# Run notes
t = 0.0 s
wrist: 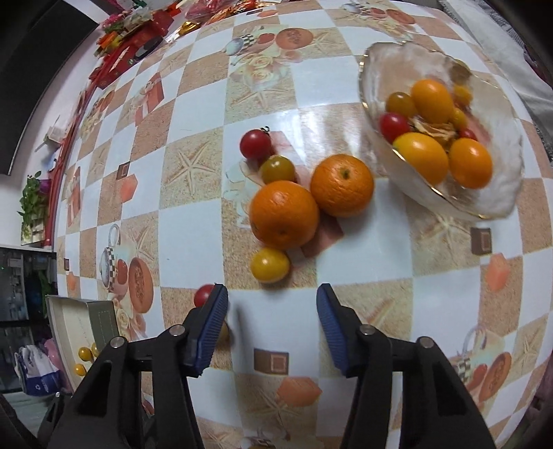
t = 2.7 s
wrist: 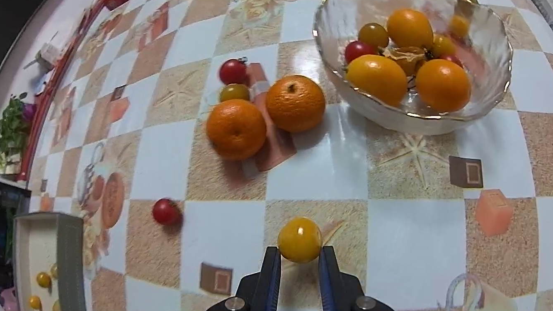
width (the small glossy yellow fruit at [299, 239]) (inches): 0.9
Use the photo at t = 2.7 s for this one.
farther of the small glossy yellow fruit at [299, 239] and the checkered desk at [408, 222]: checkered desk
